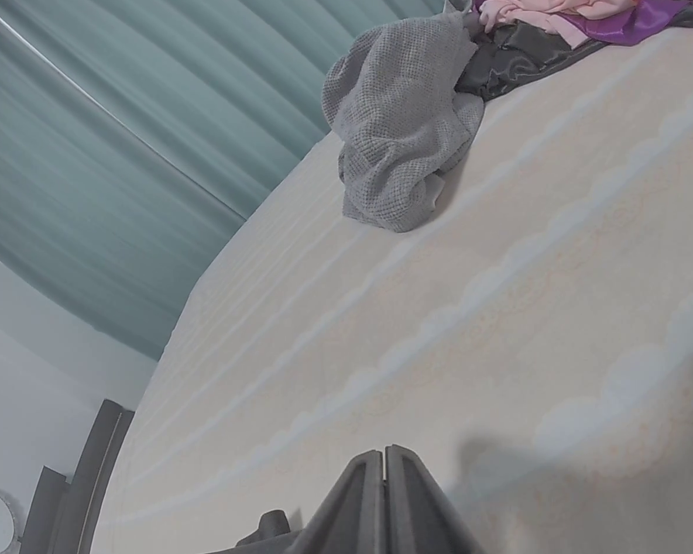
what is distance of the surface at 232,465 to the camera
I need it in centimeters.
about 22 centimeters
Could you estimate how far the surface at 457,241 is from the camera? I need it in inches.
about 7 inches
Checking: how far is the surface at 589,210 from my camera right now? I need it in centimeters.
about 12 centimeters
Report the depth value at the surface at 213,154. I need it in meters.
about 1.39 meters
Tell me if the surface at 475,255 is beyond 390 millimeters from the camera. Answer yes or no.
no
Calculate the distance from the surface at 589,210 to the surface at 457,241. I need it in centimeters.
about 8 centimeters
